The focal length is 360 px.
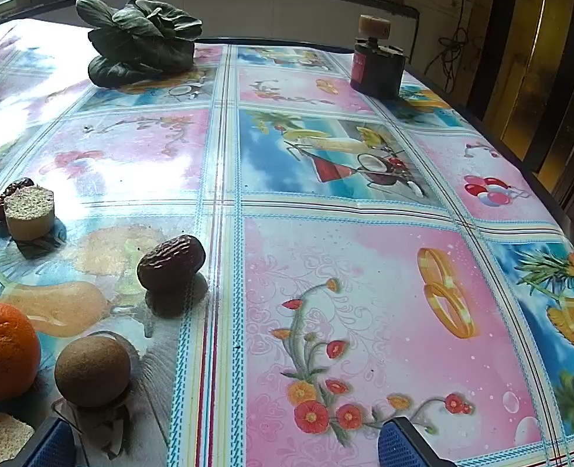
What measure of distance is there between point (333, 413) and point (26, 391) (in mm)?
114

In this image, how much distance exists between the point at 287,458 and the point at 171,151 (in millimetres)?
198

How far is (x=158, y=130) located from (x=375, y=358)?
0.219 metres

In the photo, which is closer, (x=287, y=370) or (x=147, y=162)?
(x=287, y=370)

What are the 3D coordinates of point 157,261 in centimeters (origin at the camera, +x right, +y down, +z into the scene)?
(-5.0, 1.0, 13.5)

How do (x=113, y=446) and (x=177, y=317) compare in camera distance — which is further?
(x=177, y=317)

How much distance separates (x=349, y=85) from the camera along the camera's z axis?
0.407m

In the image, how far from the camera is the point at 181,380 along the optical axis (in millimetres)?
113

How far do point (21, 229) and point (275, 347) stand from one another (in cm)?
14.0

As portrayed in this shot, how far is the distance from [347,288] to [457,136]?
25.0 centimetres

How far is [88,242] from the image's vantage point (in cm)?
15.9

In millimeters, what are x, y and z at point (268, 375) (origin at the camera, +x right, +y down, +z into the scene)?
(-6, 50, 120)

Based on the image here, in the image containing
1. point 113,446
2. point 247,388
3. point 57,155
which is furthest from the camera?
point 57,155

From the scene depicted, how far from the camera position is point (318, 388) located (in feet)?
0.389

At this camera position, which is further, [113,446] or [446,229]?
[446,229]

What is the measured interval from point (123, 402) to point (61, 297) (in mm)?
60

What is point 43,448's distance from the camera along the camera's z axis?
6.7 centimetres

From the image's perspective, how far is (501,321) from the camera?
0.156 m

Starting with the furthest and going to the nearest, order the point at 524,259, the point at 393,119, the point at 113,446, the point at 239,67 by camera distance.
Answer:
1. the point at 239,67
2. the point at 393,119
3. the point at 524,259
4. the point at 113,446

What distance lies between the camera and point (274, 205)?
7.67 inches

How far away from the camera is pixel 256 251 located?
167 millimetres

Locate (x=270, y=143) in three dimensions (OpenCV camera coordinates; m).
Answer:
(-0.010, -0.064, 0.251)

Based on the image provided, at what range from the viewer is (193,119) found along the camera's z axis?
273 millimetres
